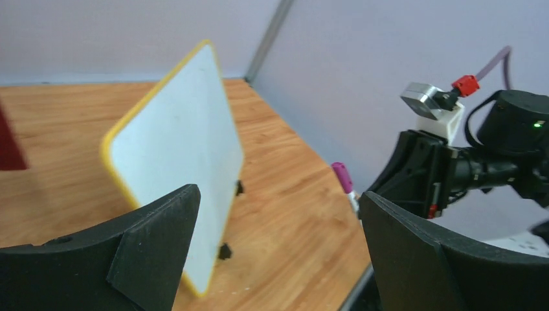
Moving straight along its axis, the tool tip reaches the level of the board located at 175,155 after 0.149 m.
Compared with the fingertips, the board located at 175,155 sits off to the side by 0.136 m left.
